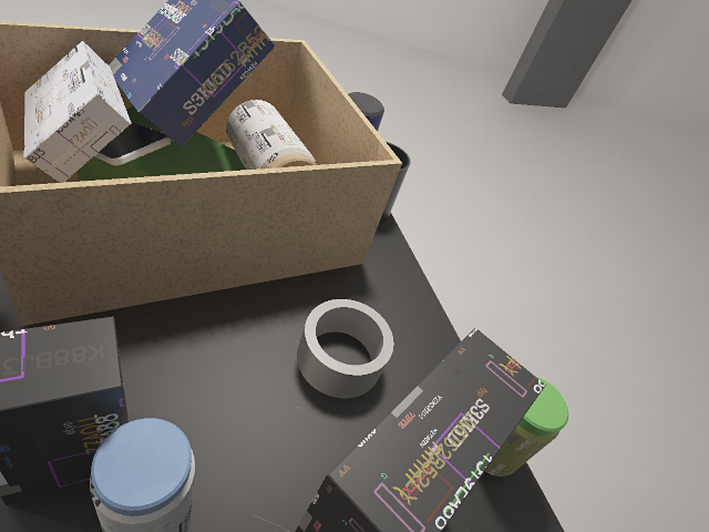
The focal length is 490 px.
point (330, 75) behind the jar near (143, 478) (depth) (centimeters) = 34.2
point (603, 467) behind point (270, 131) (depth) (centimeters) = 82.3
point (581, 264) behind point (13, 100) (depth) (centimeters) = 143.6
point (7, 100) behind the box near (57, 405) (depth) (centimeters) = 29.1
